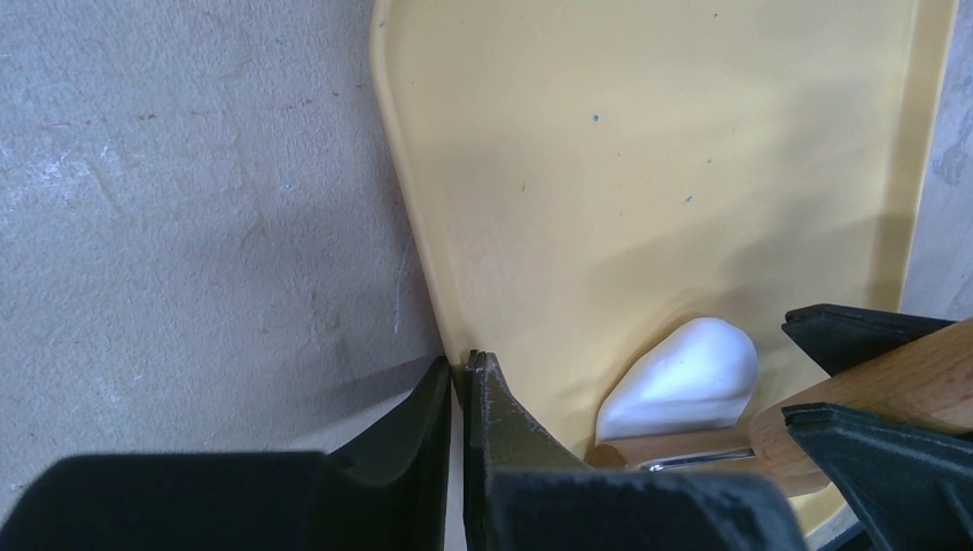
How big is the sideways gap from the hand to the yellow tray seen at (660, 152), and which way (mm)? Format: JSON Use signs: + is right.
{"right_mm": 62}
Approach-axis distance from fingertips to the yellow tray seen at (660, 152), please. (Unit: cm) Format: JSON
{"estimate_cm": 5.6}
